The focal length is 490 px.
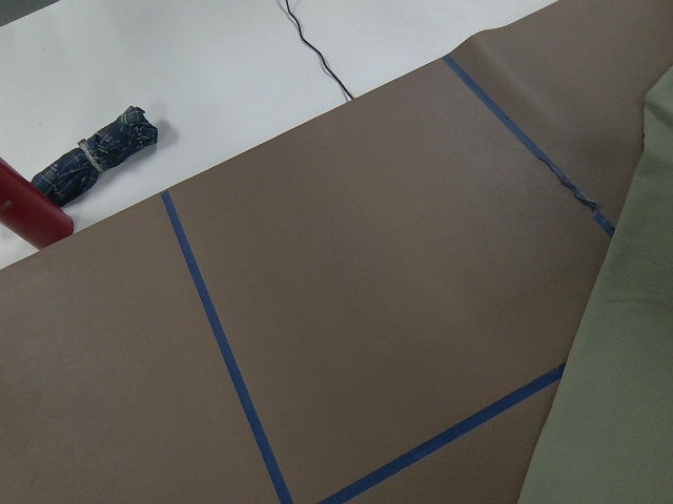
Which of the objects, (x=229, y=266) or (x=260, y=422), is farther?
(x=229, y=266)

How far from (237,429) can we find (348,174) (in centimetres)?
30.5

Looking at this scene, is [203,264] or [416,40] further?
[416,40]

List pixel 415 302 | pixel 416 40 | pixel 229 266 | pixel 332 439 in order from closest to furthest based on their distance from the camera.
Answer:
pixel 332 439 < pixel 415 302 < pixel 229 266 < pixel 416 40

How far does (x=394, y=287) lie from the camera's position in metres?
0.505

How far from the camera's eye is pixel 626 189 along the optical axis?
51.9cm

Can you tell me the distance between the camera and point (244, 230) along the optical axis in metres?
0.562

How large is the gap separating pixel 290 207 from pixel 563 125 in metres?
0.330

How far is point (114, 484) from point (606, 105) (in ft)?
2.175

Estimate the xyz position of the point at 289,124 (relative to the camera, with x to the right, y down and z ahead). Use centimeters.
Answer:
(-7.4, -20.4, 76.3)

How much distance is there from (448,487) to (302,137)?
0.422m

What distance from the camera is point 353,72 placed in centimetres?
79.5

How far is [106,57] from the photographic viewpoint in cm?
88.9

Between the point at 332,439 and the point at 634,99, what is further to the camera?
the point at 634,99

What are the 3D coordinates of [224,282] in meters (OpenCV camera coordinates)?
(-0.123, 0.031, 0.534)

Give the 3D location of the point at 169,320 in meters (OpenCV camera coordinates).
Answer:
(-0.178, 0.071, 0.522)

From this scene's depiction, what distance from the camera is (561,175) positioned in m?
0.537

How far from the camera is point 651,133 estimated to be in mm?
545

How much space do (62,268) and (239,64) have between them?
0.460 m

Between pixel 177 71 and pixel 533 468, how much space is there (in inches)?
31.39

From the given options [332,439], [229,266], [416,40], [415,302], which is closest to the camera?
[332,439]

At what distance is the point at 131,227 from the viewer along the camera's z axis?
58.6 cm

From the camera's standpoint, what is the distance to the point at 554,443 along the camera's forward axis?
16.46 inches
